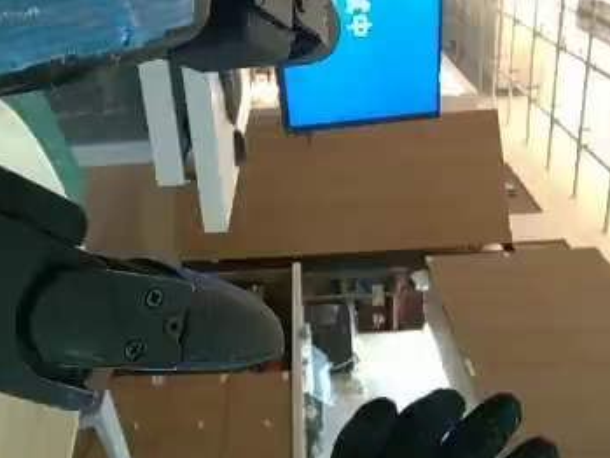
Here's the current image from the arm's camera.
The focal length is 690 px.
### Is the point at x=346, y=105 less than 11 feet out from the lens? (yes/no)
Yes.

### quick q: the point at x=53, y=448 under 0.8 feet from the cam? (yes/no)
No.

### Estimate how far the point at x=214, y=147 lies from the point at x=392, y=112 in the physical scene.
The segment joining the point at x=392, y=112 and the point at x=214, y=147 has a length of 1.4 feet.

### How far away from the viewer does the point at x=14, y=151 sit?
The distance between the lens and the point at x=14, y=151 is 1.2 feet.

### Would you say the point at x=392, y=112 is behind the point at x=114, y=434, depth-wise, from the camera's view? (yes/no)
Yes.

### The point at x=346, y=105 is how far from the point at x=53, y=448?
Going straight from the point at x=53, y=448 to the point at x=346, y=105 covers 4.0 feet.

### How far back from the lens is the point at x=214, y=147?
Measured from the camera, the point at x=214, y=147 is 4.6 feet away.

